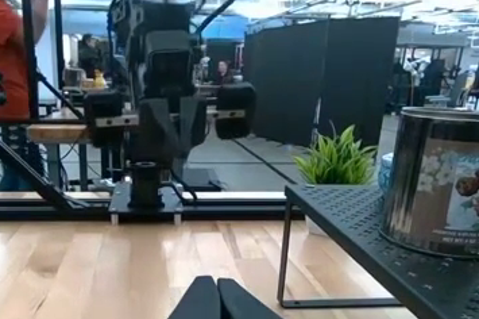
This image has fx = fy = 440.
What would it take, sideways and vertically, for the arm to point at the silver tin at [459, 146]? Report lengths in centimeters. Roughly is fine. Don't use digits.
right sixteen centimetres; up one centimetre
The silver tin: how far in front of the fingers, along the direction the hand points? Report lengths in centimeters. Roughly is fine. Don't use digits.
seventeen centimetres
